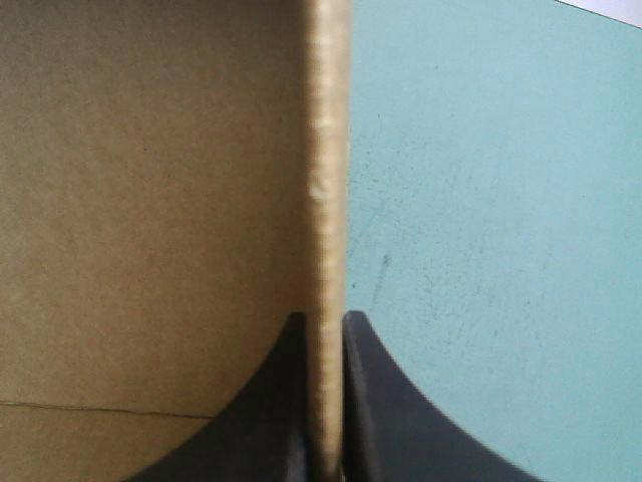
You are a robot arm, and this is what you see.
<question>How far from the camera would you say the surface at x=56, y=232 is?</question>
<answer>From the viewpoint of this photo, the surface at x=56, y=232 is 166 mm away.</answer>
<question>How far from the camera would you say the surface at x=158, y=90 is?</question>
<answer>From the viewpoint of this photo, the surface at x=158, y=90 is 152 mm away.</answer>
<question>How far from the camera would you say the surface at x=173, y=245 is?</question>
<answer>From the viewpoint of this photo, the surface at x=173, y=245 is 164 mm away.</answer>
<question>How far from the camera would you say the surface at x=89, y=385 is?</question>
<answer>From the viewpoint of this photo, the surface at x=89, y=385 is 180 mm away.</answer>
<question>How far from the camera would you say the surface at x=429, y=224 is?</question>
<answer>From the viewpoint of this photo, the surface at x=429, y=224 is 455 mm away.</answer>
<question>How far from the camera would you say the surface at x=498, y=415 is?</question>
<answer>From the viewpoint of this photo, the surface at x=498, y=415 is 409 mm away.</answer>
